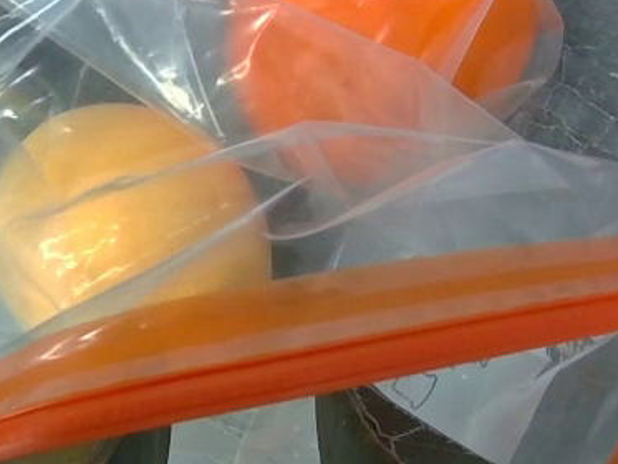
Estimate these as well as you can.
Looking at this photo, what's the depth of the point at (309, 416)? -> Roughly 8.3 inches
what is distance between the point at (309, 416) and the point at (163, 400) -> Roughly 5.2 inches
In terms of distance from the camera, does the point at (163, 400) exceed the point at (189, 173)? Yes or no? -> No
distance from camera to the point at (259, 30)? -> Roughly 7.0 inches
For this photo, is the point at (207, 189) or the point at (14, 425) closer to the camera? -> The point at (14, 425)
Has the point at (246, 166) got more than 12 inches of space between it and the camera? Yes or no? -> No
